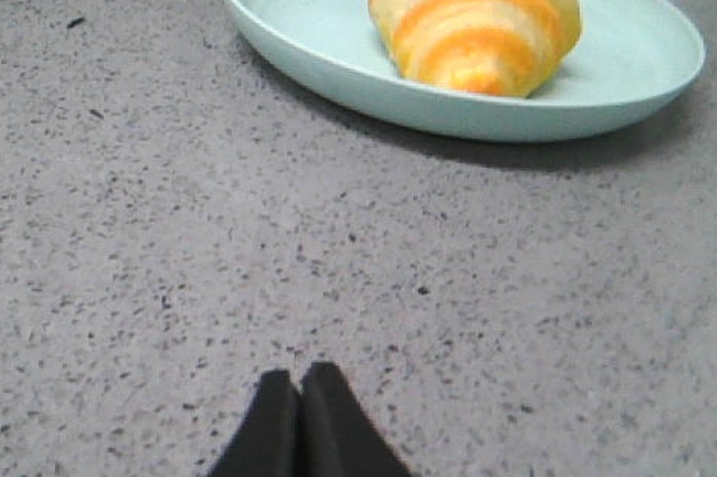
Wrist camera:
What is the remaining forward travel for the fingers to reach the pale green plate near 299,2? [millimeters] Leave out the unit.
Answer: 268
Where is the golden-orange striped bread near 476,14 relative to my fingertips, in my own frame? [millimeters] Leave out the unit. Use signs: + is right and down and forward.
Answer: [64, -45, 181]
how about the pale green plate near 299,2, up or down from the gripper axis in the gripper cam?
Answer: up
